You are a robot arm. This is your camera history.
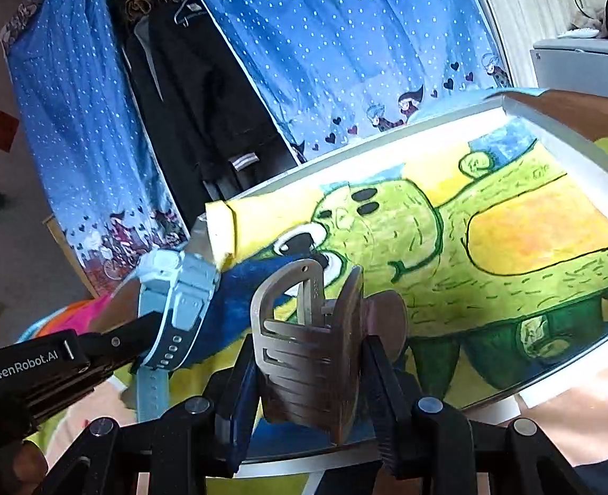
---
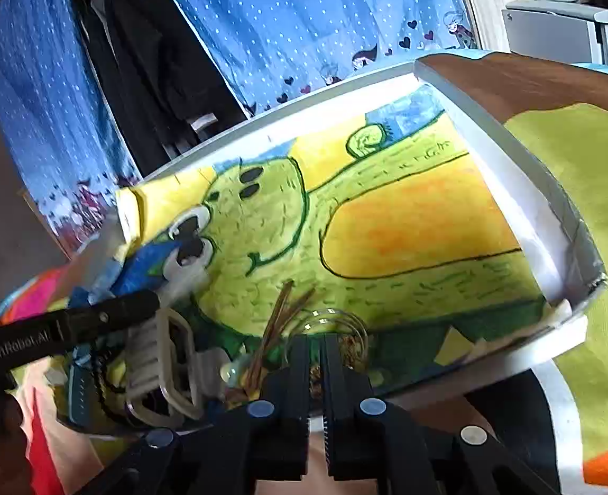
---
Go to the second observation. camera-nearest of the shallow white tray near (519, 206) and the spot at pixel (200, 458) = spot at pixel (200, 458)
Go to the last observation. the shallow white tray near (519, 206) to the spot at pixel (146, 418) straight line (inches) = 8.8
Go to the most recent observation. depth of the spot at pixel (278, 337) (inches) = 6.9
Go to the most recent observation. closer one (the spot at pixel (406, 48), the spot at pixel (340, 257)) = spot at pixel (340, 257)
